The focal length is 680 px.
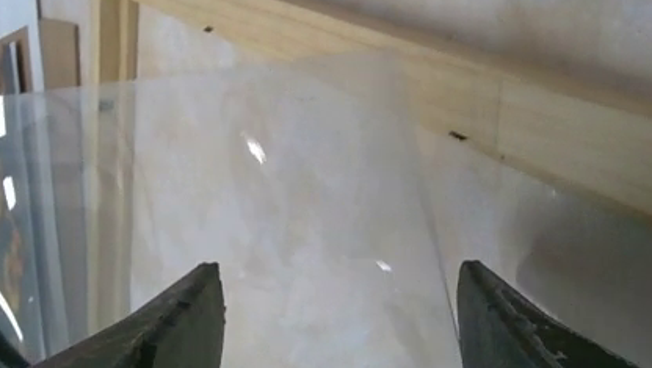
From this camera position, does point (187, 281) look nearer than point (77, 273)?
Yes

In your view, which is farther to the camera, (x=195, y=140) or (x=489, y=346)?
(x=195, y=140)

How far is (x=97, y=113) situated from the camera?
363mm

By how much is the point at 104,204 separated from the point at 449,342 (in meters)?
0.255

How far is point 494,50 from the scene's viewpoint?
5.82 inches

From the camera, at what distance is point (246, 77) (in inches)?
9.36

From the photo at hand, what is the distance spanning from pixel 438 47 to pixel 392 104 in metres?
0.026

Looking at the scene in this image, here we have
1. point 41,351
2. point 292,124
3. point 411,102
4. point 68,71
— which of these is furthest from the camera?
point 41,351

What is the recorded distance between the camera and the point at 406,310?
181 millimetres

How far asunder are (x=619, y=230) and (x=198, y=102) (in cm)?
18.3

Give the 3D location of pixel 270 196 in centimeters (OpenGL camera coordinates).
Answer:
(-1.9, -0.4, -23.3)

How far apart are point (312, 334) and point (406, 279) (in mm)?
54

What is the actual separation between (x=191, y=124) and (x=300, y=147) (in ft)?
0.261

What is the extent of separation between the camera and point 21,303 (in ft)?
1.891

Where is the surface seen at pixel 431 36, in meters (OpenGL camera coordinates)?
(0.025, 0.035, -0.160)

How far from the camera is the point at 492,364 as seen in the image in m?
0.111

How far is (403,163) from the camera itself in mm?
176

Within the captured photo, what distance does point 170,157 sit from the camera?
299 mm

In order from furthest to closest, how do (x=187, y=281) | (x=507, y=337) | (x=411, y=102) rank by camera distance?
(x=411, y=102) > (x=187, y=281) > (x=507, y=337)

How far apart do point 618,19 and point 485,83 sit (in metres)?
0.031

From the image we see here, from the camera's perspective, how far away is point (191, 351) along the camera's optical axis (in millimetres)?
117

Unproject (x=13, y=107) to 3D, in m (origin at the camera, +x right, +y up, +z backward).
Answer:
(-0.232, 0.057, -0.514)

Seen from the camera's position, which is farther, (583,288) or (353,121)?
(353,121)
